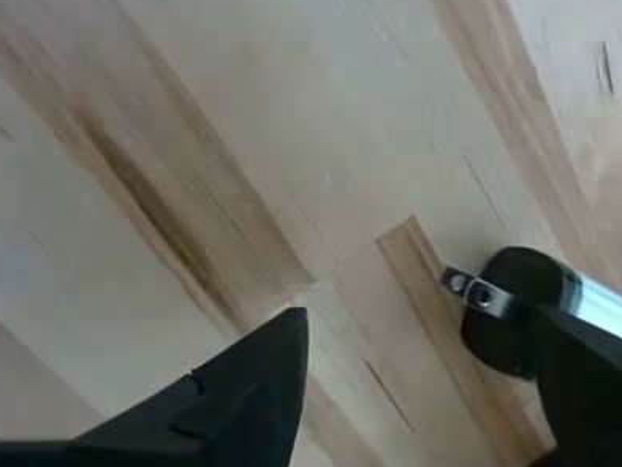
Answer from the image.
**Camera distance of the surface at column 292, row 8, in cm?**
The depth is 10.8 centimetres.

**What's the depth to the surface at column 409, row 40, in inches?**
Roughly 4.5 inches.

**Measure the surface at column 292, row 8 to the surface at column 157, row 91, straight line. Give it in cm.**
Approximately 3.2 centimetres.

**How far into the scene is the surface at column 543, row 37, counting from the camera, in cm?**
Roughly 11.8 centimetres from the viewpoint.

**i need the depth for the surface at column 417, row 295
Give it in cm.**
The surface at column 417, row 295 sits about 13.1 centimetres away.

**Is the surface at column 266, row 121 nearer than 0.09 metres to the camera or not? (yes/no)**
No.

